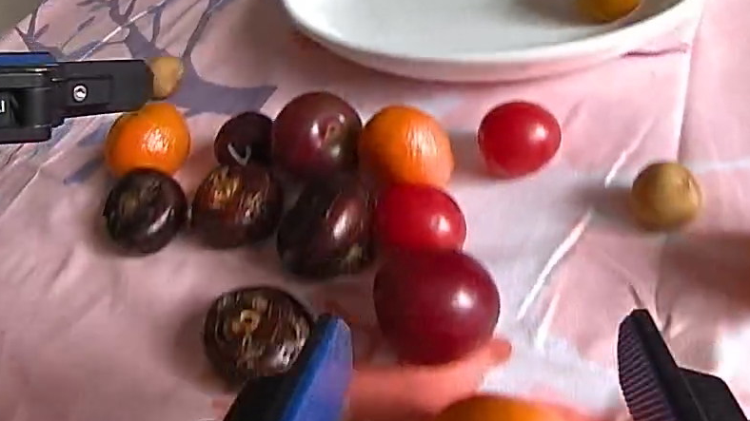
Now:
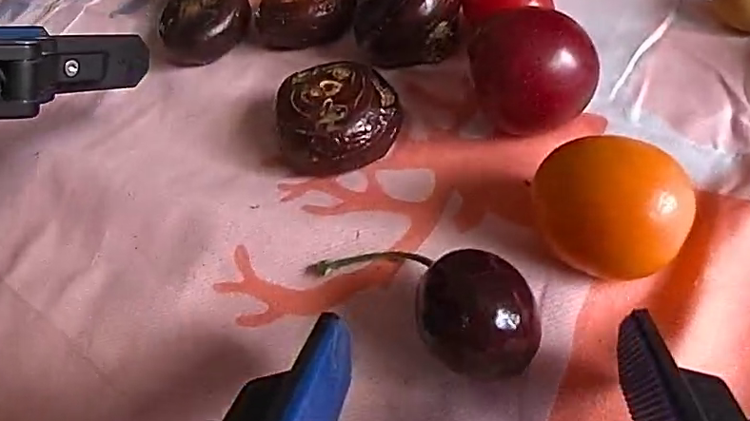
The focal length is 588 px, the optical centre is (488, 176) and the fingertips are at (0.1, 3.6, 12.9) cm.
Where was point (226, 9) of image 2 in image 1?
[162, 207]
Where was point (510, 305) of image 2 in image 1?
out of view
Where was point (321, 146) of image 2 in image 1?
[244, 378]
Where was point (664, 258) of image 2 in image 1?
out of view
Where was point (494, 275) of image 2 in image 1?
out of view
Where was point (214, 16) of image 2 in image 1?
[151, 214]
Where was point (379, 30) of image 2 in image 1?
[297, 251]
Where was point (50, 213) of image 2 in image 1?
[19, 397]
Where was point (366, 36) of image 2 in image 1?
[287, 250]
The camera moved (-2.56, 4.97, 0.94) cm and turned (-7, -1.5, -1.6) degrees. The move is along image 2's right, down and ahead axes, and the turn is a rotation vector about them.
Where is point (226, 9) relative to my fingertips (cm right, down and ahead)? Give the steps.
Same point in image 1: (162, 207)
Lens distortion: too large to triangulate
Depth by eye ≈ 21.5 cm
Right of the camera ≈ -10.6 cm
Down from the camera ≈ -6.8 cm
From the fingertips = (right, down, depth) - fingertips = (-10.6, -6.8, 21.5) - (0.1, 3.6, 12.9) = (-10.7, -10.4, 8.6) cm
Between the fingers? no
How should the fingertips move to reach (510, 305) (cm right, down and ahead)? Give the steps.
Same point in image 1: out of view, so can't triangulate
Depth by eye ≈ 12.0 cm
Right of the camera = (x - centre x) * depth / focal length = (510 - 488) * 12.0 / 588 = 0.4 cm
Down from the camera = (y - centre y) * depth / focal length = (305 - 176) * 12.0 / 588 = 2.6 cm
From the fingertips = (right, down, depth) - fingertips = (0.4, 2.6, 12.0) - (0.1, 3.6, 12.9) = (0.3, -1.0, -0.9) cm
Between the fingers? maybe
